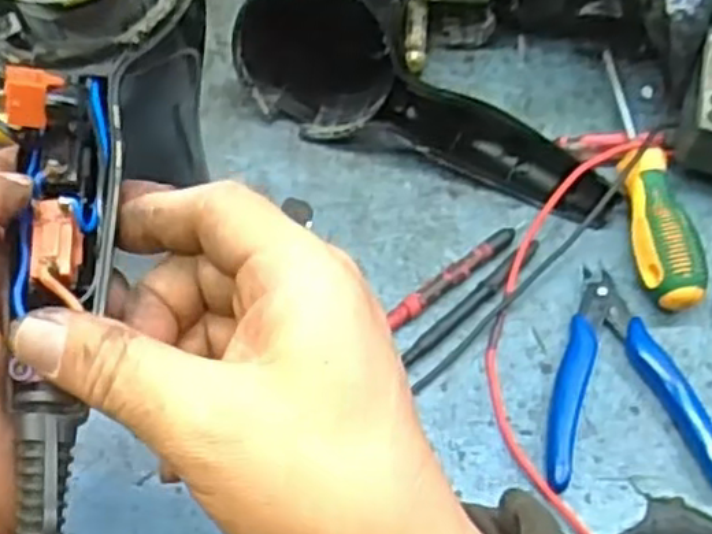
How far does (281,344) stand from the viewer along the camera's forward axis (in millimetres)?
245

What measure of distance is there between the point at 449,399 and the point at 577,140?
0.17 metres

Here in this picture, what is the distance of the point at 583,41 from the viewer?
0.58 meters

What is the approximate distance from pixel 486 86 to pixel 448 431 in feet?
0.73

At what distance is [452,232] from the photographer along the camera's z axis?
0.50 m

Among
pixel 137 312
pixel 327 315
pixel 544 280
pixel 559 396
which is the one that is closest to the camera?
pixel 327 315

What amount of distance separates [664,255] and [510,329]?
0.08m

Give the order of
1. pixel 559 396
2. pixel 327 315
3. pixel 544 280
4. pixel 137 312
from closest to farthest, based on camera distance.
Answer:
pixel 327 315 → pixel 137 312 → pixel 559 396 → pixel 544 280

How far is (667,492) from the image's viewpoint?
425 millimetres

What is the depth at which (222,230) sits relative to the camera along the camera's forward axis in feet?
0.89

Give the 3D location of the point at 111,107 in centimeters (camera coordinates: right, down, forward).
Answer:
(-8.4, -5.4, 31.0)

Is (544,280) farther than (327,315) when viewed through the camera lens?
Yes

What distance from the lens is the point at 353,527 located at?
0.23m

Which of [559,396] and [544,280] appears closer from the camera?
[559,396]

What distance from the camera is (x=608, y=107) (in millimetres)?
555

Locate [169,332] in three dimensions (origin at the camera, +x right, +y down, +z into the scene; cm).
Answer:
(-6.1, 2.1, 28.9)

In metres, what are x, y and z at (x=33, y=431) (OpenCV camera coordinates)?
(-0.091, 0.046, 0.244)

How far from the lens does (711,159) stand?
1.662 ft

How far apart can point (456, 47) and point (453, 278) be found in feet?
0.55

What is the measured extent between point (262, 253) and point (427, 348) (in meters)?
0.21

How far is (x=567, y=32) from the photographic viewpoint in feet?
1.92

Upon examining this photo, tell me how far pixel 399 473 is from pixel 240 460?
0.04 m

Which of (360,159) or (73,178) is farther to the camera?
(360,159)
